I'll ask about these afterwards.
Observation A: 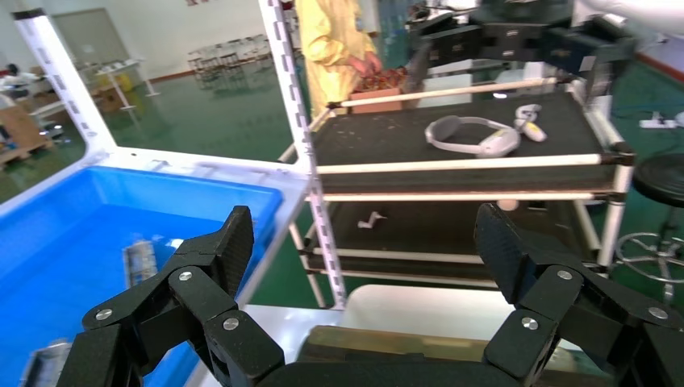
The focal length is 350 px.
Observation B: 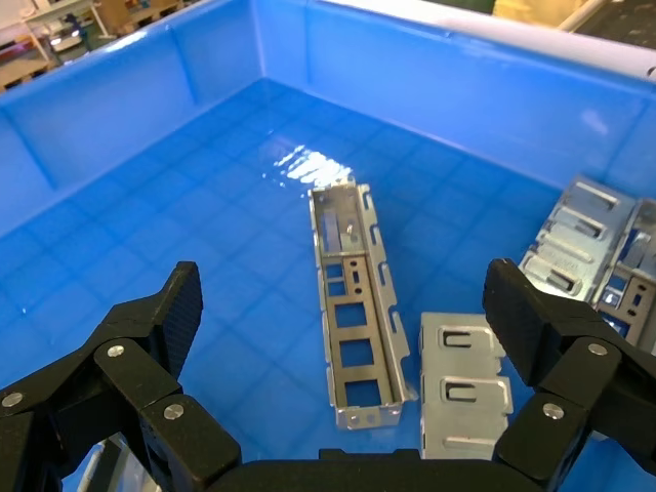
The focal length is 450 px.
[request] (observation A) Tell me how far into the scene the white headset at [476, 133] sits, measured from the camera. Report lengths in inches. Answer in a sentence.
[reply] The camera sees the white headset at [476, 133] at a depth of 48.5 inches.
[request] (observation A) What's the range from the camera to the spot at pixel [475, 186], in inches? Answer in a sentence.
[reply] The camera sees the spot at pixel [475, 186] at a depth of 41.3 inches.
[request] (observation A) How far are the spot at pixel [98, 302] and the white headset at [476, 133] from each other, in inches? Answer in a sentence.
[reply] The distance from the spot at pixel [98, 302] to the white headset at [476, 133] is 46.0 inches.
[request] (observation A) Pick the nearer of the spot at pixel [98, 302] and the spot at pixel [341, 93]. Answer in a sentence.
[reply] Looking at the spot at pixel [98, 302] and the spot at pixel [341, 93], what sits nearer the lens is the spot at pixel [98, 302].
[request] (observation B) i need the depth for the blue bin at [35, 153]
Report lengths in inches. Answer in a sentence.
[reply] By my estimate, the blue bin at [35, 153] is 10.4 inches from the camera.
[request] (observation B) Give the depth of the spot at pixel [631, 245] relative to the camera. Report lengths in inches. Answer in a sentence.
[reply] The spot at pixel [631, 245] has a depth from the camera of 9.2 inches.
